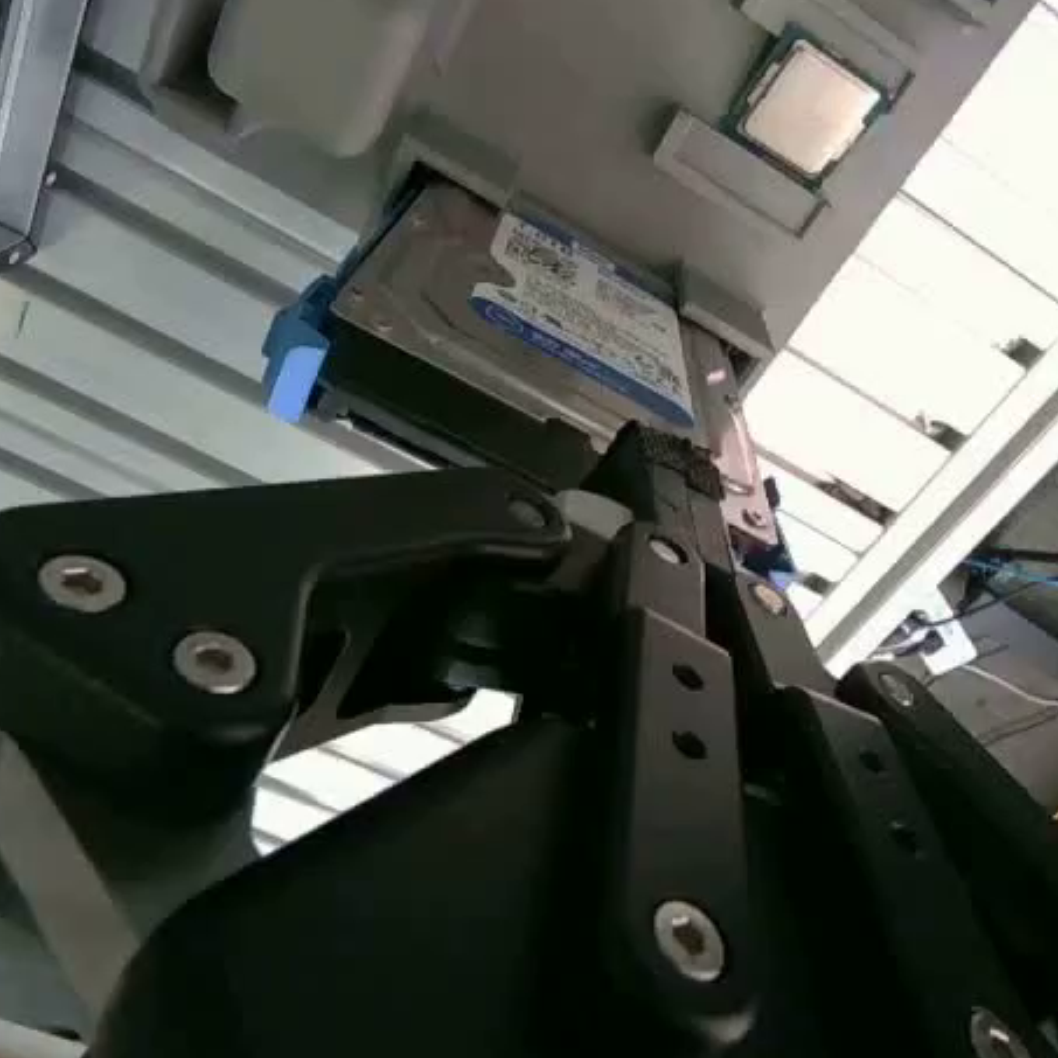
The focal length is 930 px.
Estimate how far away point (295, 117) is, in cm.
16.0
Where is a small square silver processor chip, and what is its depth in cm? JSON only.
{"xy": [809, 103], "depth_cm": 27.3}
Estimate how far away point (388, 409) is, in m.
0.180
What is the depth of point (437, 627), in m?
0.106
